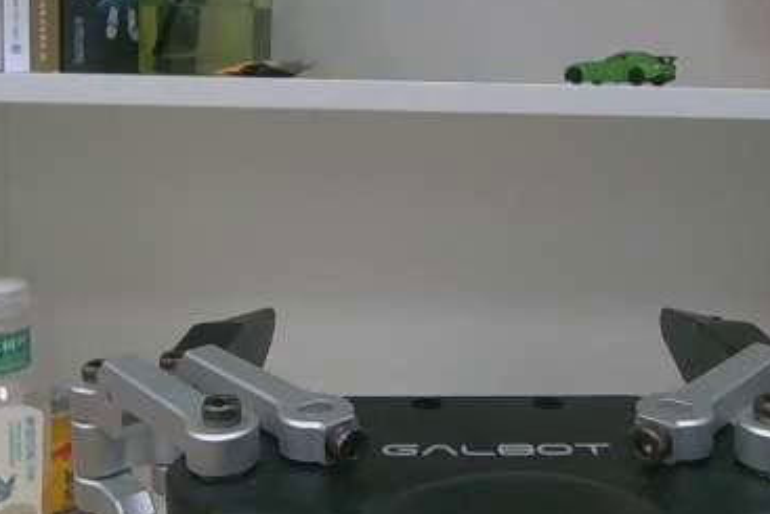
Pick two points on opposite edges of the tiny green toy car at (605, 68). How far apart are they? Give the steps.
True size ≈ 7.8 cm
Edge pixels: (567, 68), (674, 68)
Size in the image = 674 − 567 = 107 px
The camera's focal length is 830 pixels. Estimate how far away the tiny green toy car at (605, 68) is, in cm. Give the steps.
Depth = focal length × true size / size in the image = 830 × 7.8 / 107 = 60.5 cm
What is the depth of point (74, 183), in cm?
75.2
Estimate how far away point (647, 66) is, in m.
0.585
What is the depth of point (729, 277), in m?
0.751
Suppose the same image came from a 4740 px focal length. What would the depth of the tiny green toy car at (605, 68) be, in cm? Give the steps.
Depth = focal length × true size / size in the image = 4740 × 7.8 / 107 = 345.5 cm
